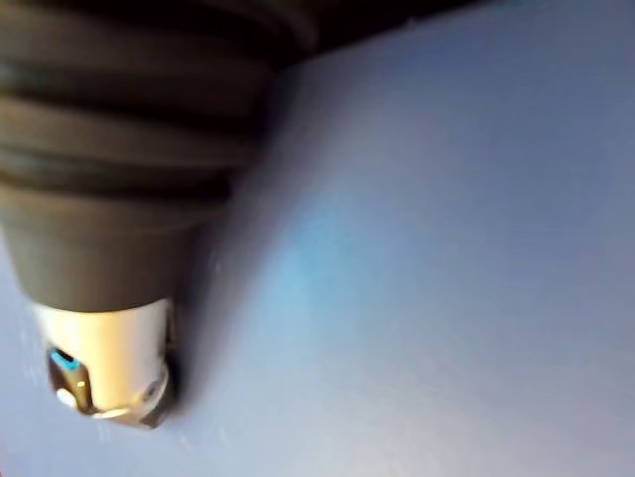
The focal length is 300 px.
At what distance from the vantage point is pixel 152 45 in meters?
0.10

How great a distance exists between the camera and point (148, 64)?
10.2 centimetres

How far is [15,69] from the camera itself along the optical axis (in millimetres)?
118
